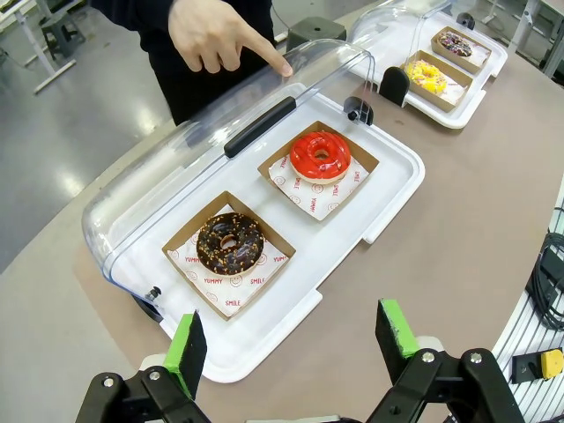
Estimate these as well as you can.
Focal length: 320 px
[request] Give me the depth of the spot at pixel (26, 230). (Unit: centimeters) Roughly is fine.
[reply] It's roughly 153 cm from the lens.
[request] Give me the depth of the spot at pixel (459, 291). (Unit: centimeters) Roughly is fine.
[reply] It's roughly 41 cm from the lens.
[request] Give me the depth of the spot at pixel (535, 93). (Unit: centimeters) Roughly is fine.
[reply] It's roughly 60 cm from the lens.
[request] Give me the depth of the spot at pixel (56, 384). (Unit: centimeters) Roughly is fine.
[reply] It's roughly 108 cm from the lens.
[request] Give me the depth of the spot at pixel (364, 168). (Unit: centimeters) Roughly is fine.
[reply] It's roughly 50 cm from the lens.
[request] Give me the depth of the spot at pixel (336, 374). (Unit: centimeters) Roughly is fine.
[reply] It's roughly 37 cm from the lens.
